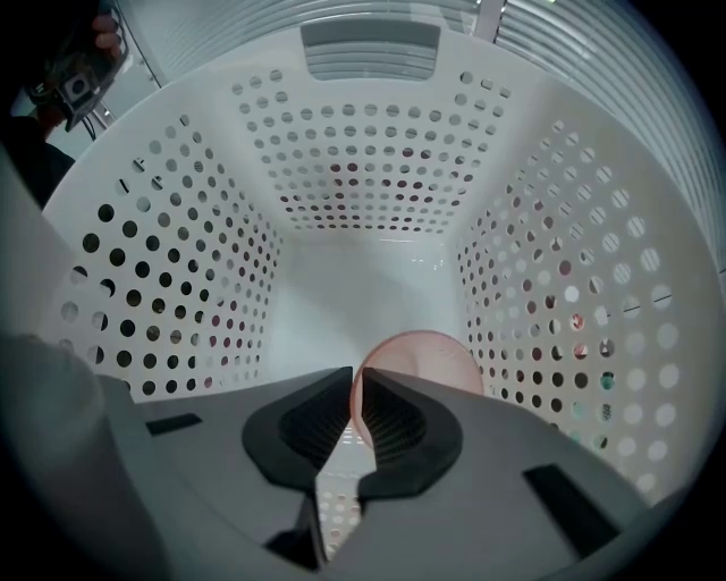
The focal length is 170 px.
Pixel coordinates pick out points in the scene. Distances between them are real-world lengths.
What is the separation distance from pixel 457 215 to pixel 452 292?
113mm

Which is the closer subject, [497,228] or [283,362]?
[497,228]

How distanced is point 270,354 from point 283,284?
109mm

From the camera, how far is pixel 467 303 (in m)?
0.21

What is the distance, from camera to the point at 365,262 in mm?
259

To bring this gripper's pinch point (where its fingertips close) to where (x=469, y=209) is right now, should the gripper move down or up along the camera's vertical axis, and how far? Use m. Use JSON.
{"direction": "up", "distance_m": 0.156}

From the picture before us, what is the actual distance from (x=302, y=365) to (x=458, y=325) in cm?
23.4

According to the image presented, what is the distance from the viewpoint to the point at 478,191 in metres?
0.17

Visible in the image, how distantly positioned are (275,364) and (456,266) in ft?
1.02

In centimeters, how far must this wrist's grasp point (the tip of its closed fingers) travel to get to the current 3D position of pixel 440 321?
17.8

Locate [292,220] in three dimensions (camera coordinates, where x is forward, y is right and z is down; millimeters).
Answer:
(235, -101, -97)

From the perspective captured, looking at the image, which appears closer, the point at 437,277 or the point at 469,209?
the point at 469,209

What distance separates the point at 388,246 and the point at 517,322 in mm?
198

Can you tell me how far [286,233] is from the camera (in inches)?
10.05

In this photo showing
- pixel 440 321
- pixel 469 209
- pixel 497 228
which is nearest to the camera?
pixel 497 228

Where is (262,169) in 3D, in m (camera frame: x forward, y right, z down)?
(0.160, -0.113, -0.135)

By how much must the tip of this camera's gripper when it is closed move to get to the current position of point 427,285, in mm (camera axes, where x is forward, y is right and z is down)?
(141, 107, -54)

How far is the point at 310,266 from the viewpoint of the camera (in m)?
0.26

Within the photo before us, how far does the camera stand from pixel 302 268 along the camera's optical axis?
260 millimetres

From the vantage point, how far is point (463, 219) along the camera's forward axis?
21.3 centimetres

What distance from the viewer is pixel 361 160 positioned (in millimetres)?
156

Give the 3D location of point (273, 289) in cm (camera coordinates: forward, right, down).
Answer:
(24.3, -13.0, 0.6)

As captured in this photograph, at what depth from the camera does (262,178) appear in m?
0.17

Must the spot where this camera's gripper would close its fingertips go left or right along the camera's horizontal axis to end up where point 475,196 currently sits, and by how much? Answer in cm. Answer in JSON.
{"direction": "right", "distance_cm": 15.3}

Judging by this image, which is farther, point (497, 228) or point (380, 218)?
point (380, 218)

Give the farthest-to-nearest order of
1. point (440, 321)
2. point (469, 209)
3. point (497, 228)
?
point (440, 321), point (469, 209), point (497, 228)

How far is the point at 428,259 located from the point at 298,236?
8.23 inches
